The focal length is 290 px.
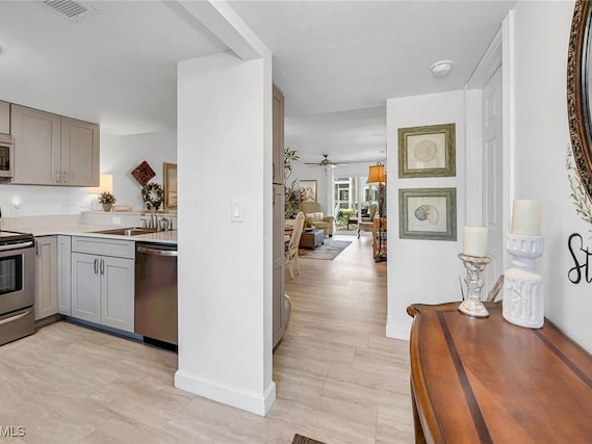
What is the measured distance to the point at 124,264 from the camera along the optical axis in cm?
246

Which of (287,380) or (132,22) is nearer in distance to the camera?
(132,22)

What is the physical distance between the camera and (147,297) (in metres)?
2.37

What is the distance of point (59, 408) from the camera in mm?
1695

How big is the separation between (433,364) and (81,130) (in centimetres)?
417

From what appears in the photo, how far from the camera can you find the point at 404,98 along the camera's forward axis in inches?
101

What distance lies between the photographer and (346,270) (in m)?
5.17

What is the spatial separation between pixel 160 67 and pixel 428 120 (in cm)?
211

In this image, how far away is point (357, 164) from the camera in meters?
9.77

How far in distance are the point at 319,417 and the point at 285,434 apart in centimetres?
23

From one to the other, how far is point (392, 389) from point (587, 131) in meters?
1.76

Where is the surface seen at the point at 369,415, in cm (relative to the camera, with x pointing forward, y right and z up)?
(172, 43, -112)

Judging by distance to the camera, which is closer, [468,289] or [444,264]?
[468,289]

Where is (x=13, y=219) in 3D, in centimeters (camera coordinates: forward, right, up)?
(297, -296, 2)

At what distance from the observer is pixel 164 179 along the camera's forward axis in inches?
166

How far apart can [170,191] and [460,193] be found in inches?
145

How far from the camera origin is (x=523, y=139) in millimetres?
1309

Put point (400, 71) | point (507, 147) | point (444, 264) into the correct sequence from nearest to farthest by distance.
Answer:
point (507, 147), point (400, 71), point (444, 264)

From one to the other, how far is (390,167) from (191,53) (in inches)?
71.6

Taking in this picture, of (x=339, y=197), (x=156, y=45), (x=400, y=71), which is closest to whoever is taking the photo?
(x=156, y=45)

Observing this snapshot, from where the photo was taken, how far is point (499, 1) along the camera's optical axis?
1.35m

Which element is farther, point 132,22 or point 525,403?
point 132,22

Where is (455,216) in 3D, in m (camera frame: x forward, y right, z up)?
(2.48, 1.31, 0.04)
